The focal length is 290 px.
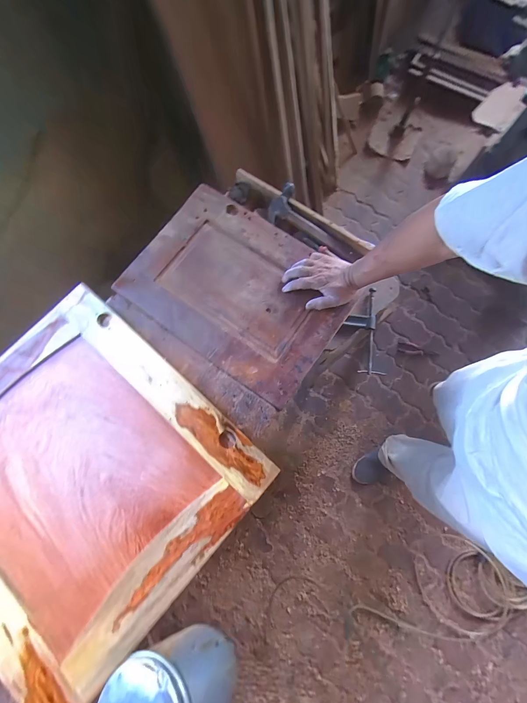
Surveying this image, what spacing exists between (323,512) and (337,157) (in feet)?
5.652

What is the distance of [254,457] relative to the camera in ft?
1.831

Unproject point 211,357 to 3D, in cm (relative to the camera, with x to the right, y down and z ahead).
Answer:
(-11.3, 1.3, 63.7)

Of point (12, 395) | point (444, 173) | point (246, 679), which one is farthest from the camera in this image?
point (444, 173)

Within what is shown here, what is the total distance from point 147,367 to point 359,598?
1208mm

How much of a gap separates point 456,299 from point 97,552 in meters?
1.553

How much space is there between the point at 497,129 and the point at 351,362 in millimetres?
1171

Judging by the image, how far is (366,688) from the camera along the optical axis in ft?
3.387

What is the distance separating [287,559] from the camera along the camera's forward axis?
3.780 feet

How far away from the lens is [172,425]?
0.578m

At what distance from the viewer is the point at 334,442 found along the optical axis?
126.3cm

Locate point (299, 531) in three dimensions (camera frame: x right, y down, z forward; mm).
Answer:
(145, 727, 1182)

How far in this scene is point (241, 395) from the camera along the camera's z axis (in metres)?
0.615

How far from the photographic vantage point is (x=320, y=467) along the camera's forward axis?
1.239 meters

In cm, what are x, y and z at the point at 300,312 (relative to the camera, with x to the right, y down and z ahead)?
(8.3, -8.6, 64.6)

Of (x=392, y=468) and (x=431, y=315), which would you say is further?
(x=431, y=315)

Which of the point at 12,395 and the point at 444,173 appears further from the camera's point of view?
the point at 444,173

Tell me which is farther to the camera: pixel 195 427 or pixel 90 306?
pixel 90 306

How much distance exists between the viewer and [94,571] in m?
0.527

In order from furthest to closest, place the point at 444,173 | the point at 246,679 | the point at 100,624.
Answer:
the point at 444,173 > the point at 246,679 > the point at 100,624

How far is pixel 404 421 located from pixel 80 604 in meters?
1.222

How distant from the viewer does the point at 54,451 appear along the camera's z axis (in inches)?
22.86

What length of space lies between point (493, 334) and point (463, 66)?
1.271 m
